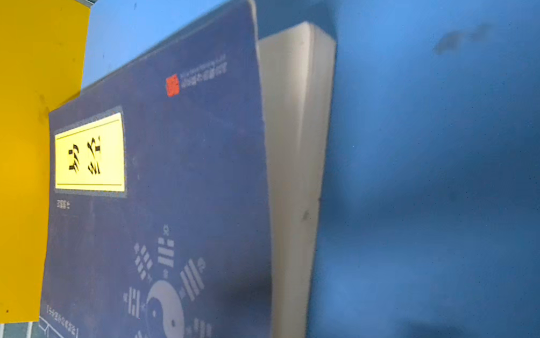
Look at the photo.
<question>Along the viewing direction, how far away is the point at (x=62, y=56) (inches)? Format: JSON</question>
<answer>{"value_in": 8.9}</answer>
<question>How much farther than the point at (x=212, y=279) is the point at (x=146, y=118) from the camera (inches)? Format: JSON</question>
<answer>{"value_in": 1.3}</answer>
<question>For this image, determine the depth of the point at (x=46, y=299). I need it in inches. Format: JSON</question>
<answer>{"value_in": 7.7}</answer>
